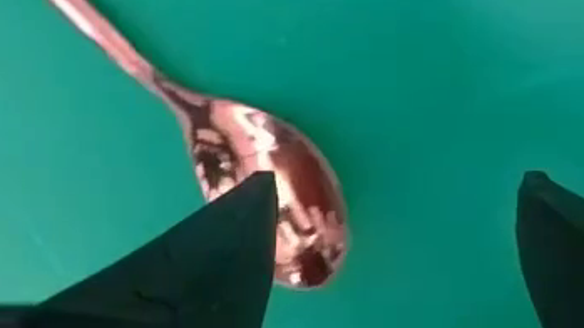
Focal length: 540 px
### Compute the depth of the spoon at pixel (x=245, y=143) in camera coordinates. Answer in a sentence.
The spoon at pixel (x=245, y=143) sits about 13.6 cm away.

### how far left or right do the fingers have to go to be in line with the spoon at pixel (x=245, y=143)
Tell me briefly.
Something like 3.6 cm left.

